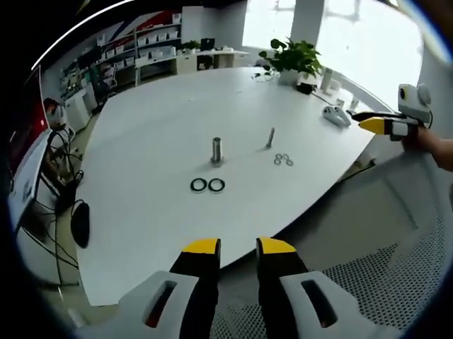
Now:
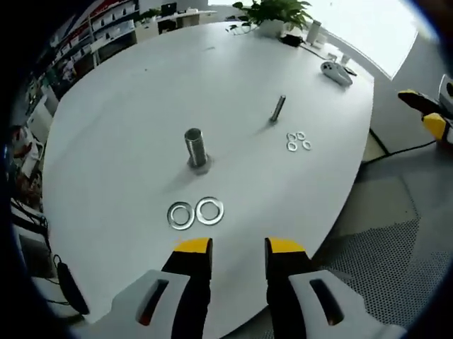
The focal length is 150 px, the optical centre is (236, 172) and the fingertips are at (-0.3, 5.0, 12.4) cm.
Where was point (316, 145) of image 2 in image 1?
[297, 162]
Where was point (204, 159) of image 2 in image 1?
[219, 158]
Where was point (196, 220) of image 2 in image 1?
[208, 189]
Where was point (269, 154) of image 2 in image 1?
[261, 163]
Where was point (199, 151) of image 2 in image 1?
[218, 151]
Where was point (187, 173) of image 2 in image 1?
[208, 164]
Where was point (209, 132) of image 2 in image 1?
[226, 143]
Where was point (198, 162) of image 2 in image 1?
[217, 158]
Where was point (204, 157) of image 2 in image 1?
[220, 156]
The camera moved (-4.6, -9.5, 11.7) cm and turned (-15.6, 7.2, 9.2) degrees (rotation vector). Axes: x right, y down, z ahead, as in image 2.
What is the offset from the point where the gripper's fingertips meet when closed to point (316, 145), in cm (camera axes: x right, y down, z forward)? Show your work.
Same point in image 1: (297, 162)
Lens distortion: too large to triangulate
Depth by eye ≈ 24.5 cm
Right of the camera ≈ 14.8 cm
Down from the camera ≈ -5.0 cm
Offset = (right, down, depth) − fingertips = (14.8, -5.0, 24.5) − (-0.3, 5.0, 12.4) = (15.1, -10.0, 12.1) cm
Between the fingers? no
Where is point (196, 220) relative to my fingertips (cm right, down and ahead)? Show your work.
Same point in image 1: (208, 189)
Lens distortion: small
Without the rotation = (208, 189) rotated by (15.6, -7.2, -9.2) degrees = (188, 154)
Shift in y = 154 − 220 = -66 px
Pixels from centre = 154 − 172 = -18 px
Depth = (focal length × move down − pixels from centre × move ahead) ÷ shift = (150 × (-9.5) − (-18) × 11.7) ÷ (-66) = (-1425 − (-210.6)) ÷ (-66) = -1214.4 ÷ (-66) = 18.4 cm
Right of the camera ≈ -5.2 cm
Down from the camera ≈ 6.3 cm
Offset = (right, down, depth) − fingertips = (-5.2, 6.3, 18.4) − (-0.3, 5.0, 12.4) = (-4.9, 1.3, 6.0) cm
Between the fingers? no
